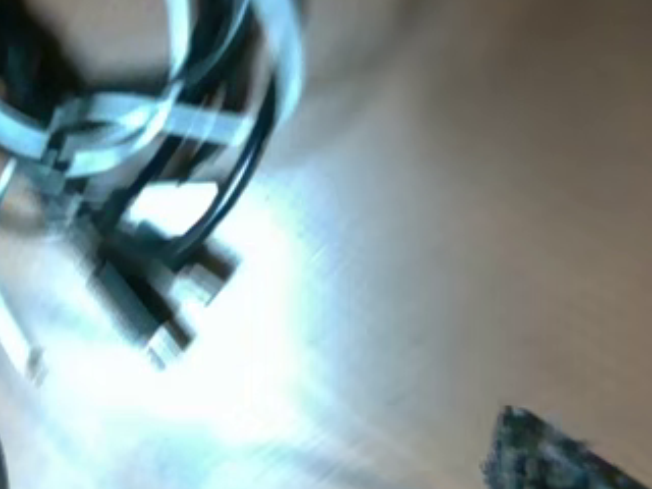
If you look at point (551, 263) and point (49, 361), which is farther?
point (49, 361)

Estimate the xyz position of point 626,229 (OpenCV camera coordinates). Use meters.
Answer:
(0.077, -0.004, 0.184)

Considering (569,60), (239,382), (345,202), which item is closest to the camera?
(569,60)

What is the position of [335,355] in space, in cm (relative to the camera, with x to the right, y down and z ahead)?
(0.2, 3.5, 21.0)

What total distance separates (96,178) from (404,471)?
0.446 feet

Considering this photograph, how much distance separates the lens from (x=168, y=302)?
21.5 cm

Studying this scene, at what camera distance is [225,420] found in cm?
22.5

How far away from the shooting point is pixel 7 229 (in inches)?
8.61

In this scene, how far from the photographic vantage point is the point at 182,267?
0.691 ft

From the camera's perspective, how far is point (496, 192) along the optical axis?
18.7 centimetres

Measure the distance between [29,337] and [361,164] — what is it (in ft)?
0.45

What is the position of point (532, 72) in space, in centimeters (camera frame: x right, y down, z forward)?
(5.1, -4.4, 17.6)

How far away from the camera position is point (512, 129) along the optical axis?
18.1cm

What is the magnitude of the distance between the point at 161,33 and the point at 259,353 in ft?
0.34

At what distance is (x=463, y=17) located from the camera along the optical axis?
175mm

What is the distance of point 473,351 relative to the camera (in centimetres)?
20.1

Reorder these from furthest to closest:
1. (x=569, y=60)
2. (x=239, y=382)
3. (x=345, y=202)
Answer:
(x=239, y=382), (x=345, y=202), (x=569, y=60)

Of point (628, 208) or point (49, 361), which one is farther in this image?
point (49, 361)

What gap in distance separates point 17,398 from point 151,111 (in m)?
0.13

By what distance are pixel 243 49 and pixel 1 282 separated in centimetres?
12.3

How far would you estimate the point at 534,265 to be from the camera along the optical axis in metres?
0.19

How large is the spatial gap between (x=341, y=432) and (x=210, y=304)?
0.195 ft

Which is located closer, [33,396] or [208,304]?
[208,304]
